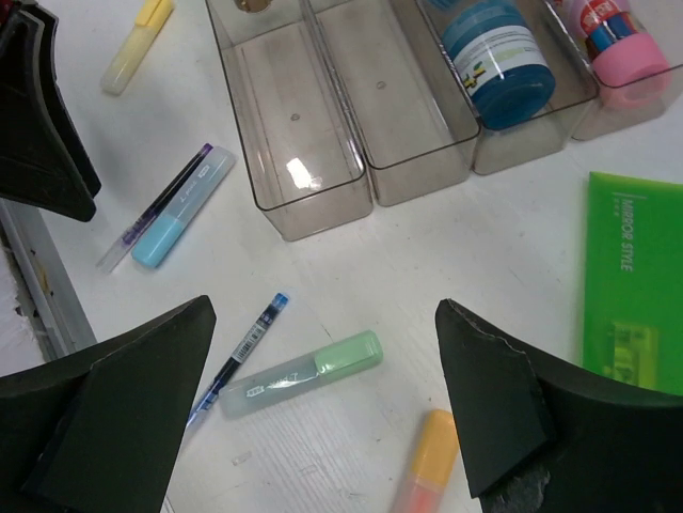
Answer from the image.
Operator: Find the distance between the orange highlighter located at (x=427, y=470) and the camera. [cm]
Robot: 25.2cm
Operator: which is deeper the spot at (x=148, y=483) or the green highlighter located at (x=303, y=375)
Robot: The green highlighter located at (x=303, y=375)
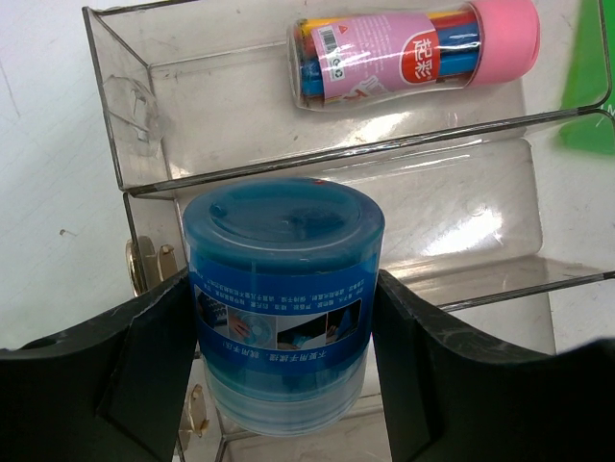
Operator: Find the distance between the blue tub located at (x=283, y=290) and the camera. [cm]
Robot: 9.8cm
Operator: which is deeper the spot at (x=409, y=401) or the spot at (x=354, y=121)
Robot: The spot at (x=354, y=121)
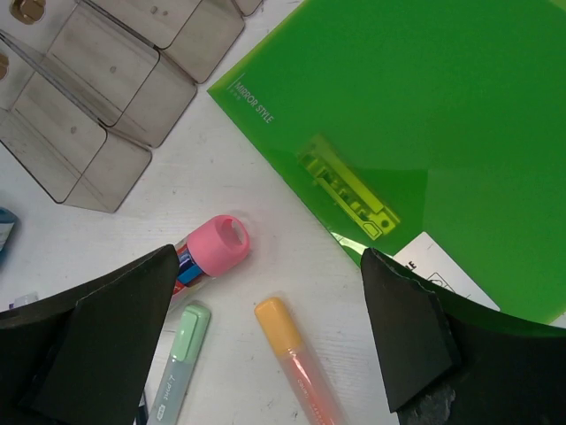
Operator: Find the distance between the spot at (x=214, y=57) and the camera. [cm]
Robot: 33.0cm
Operator: which is deeper the spot at (x=516, y=271) or the spot at (x=226, y=289)
Robot: The spot at (x=226, y=289)
